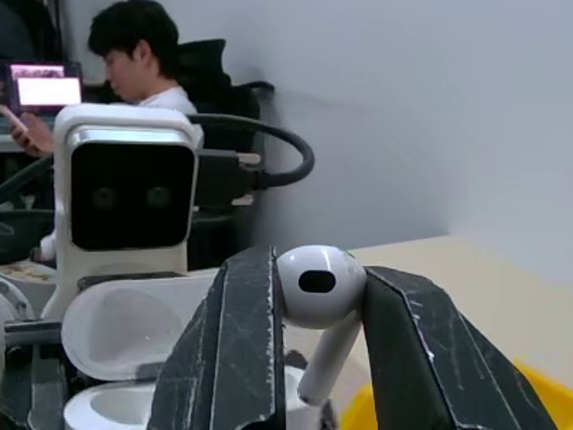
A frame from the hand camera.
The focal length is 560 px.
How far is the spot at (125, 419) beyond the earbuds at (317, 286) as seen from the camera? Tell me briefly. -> About 3.3 centimetres.
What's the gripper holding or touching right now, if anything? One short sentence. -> It's holding a white earbud with a dark oval spot on it.
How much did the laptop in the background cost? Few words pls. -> Can't tell from the photo.
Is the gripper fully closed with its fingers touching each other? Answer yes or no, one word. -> No
